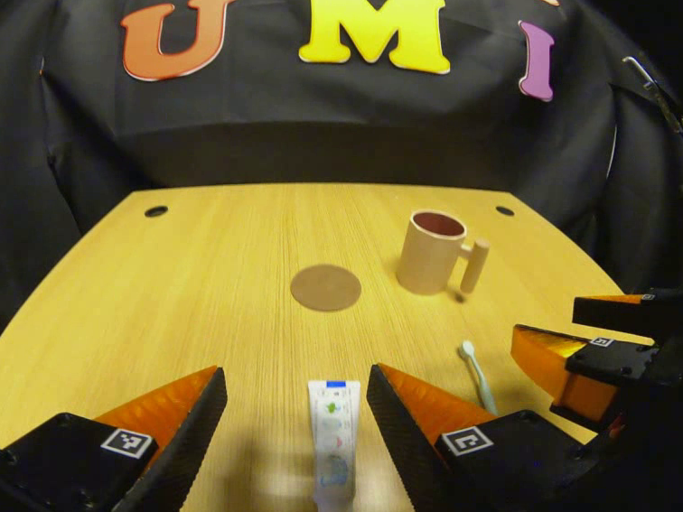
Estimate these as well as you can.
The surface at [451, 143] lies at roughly 646 mm from the camera.
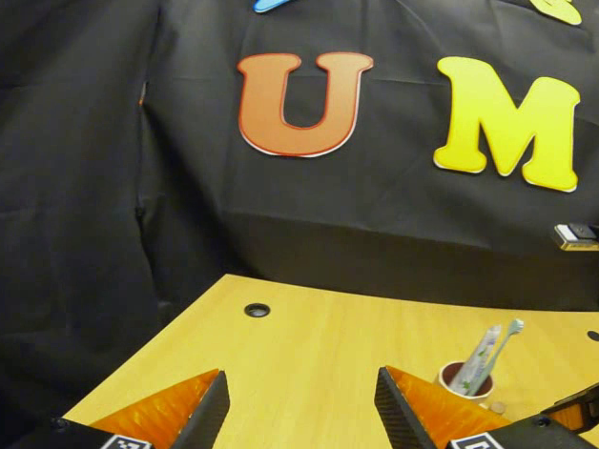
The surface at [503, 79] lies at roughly 477 mm from the camera.
